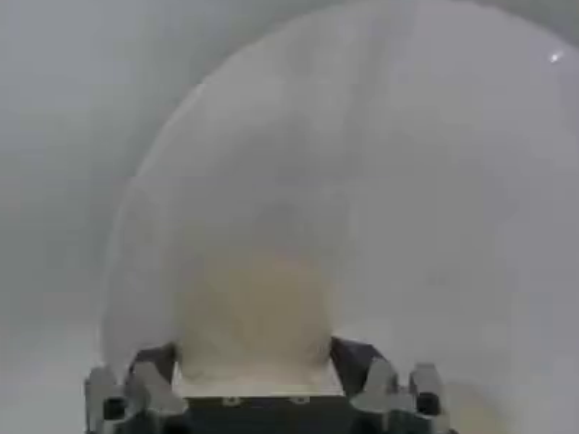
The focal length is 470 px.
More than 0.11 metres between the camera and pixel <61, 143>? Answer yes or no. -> Yes.
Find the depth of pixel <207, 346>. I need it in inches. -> 8.2 inches.
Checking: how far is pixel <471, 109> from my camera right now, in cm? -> 26.4 centimetres.
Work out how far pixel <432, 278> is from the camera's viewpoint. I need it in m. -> 0.264 metres.
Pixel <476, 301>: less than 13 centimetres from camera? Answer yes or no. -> No.
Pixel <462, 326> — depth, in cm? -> 26.9 centimetres.
